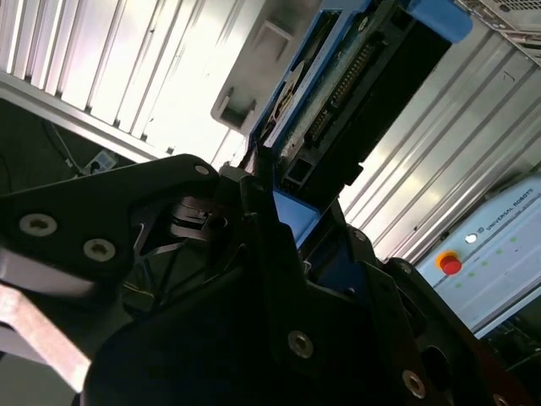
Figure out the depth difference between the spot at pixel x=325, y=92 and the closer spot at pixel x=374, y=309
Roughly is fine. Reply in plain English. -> Roughly 39 millimeters.
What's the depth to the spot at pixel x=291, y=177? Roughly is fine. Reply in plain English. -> The depth is 128 millimeters.
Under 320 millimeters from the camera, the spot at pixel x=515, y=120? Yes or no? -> no
